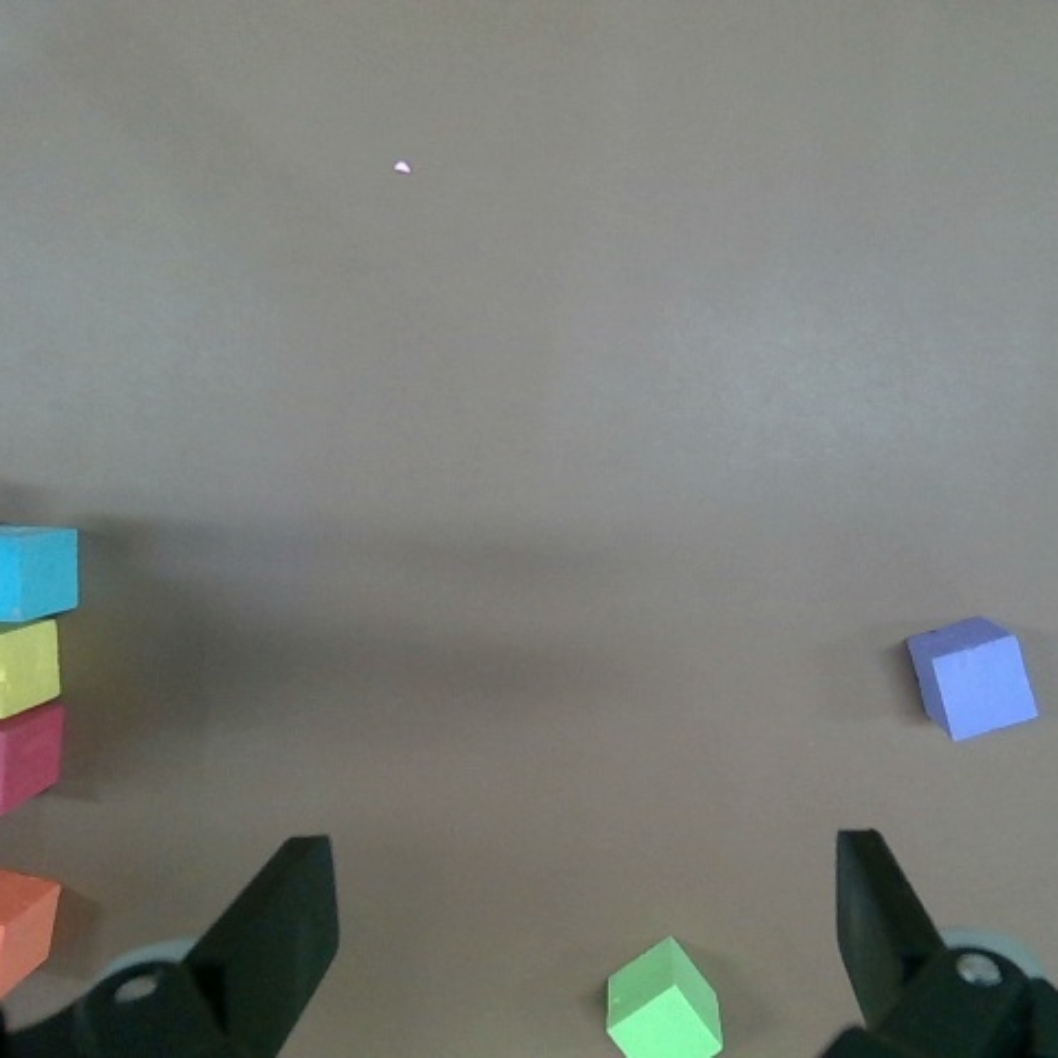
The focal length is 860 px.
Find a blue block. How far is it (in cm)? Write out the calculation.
Location: (975, 684)
Opposite edges: (957, 622), (987, 730)
Span in the image = sqrt((987 - 957)^2 + (730 - 622)^2) = 112 px
Physical span: about 7.7 cm
Depth = focal length * physical span / span in the image = 860 * 7.7 / 112 = 59.1 cm
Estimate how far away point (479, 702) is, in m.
0.630
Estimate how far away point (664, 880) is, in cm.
64.1
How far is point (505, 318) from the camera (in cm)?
60.0
